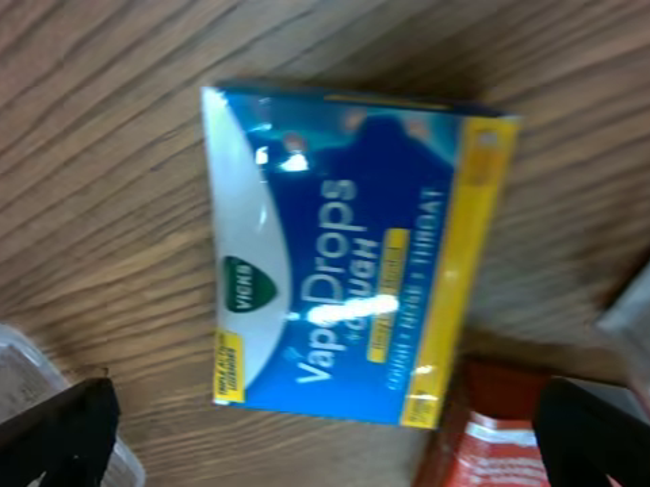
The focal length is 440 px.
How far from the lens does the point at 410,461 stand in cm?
20.6

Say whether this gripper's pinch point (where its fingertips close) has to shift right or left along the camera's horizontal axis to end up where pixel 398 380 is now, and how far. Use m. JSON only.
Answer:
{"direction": "right", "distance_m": 0.026}

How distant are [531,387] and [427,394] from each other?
0.048 metres

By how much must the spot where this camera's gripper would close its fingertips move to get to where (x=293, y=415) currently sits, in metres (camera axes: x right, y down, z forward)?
(-0.013, 0.044, 0.105)

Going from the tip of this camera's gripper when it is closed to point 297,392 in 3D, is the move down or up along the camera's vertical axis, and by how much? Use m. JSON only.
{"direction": "down", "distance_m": 0.018}

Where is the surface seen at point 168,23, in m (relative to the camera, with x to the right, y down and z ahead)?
(-0.049, -0.069, 0.135)

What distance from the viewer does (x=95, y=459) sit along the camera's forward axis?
8.8cm

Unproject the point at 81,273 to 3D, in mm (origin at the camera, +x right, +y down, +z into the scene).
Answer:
(-99, 12, 177)

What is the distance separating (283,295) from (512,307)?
0.296 feet

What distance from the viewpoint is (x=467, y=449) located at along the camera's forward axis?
0.160 meters

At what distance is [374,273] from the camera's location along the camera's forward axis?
0.424ft

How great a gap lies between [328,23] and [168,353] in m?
0.147

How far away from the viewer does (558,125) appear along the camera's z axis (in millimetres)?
138

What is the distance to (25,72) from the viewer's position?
0.477 ft

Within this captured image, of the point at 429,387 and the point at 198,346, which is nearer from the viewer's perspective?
the point at 429,387

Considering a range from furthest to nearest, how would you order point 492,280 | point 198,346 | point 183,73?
point 198,346
point 492,280
point 183,73

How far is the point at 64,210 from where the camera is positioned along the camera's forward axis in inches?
6.52

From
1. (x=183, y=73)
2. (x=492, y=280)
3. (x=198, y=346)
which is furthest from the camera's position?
(x=198, y=346)

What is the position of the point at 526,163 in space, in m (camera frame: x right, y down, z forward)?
(0.066, -0.026, 0.144)

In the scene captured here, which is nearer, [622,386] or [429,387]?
[429,387]

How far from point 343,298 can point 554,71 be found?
94 mm

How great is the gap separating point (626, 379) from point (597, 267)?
55 millimetres

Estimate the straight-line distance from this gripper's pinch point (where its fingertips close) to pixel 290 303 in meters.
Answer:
0.044

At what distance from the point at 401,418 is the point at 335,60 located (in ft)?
0.409

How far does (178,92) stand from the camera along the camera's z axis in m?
0.144

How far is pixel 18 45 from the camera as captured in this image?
0.142 meters

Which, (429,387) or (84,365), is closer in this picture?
(429,387)
